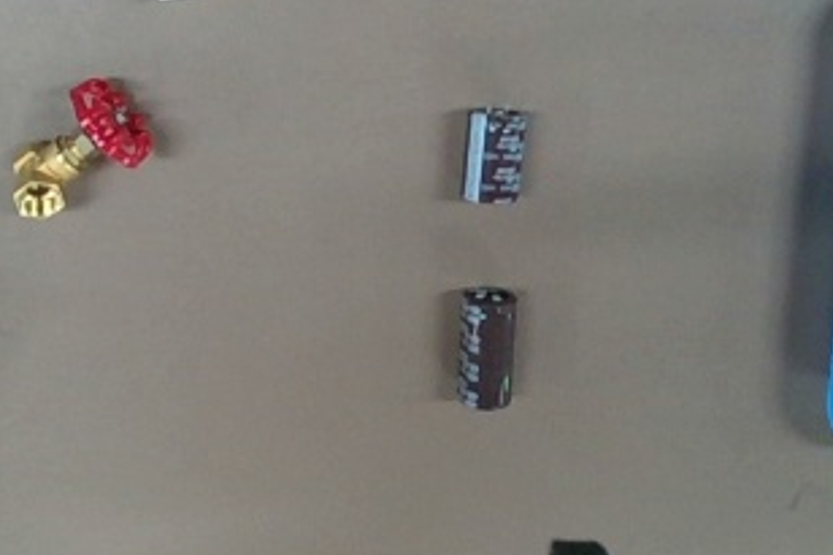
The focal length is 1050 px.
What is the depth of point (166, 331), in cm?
59.1
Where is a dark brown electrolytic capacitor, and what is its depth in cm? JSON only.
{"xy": [490, 309], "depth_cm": 55.6}
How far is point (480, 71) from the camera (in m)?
0.555
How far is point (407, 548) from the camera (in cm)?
62.2
